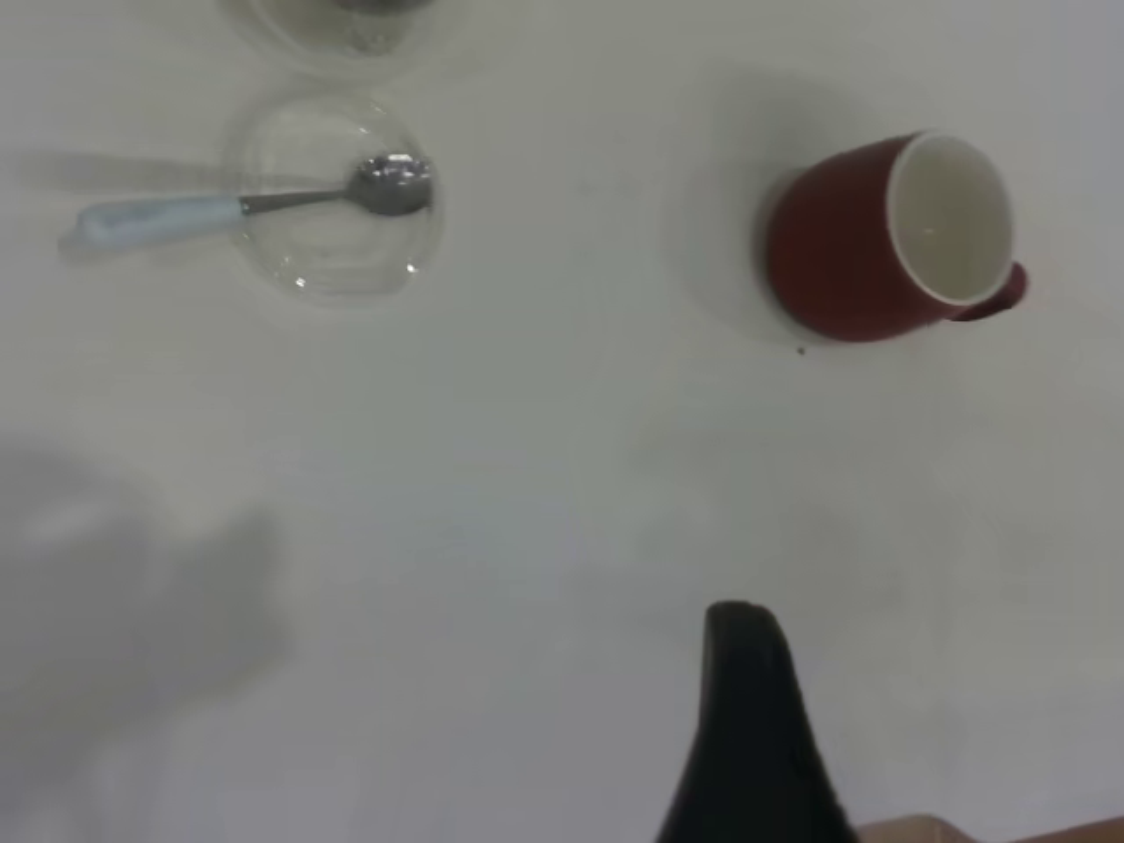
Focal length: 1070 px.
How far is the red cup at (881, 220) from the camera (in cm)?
49.9
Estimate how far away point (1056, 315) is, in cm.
63.0
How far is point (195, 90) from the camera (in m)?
0.421
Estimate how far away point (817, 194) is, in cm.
51.0
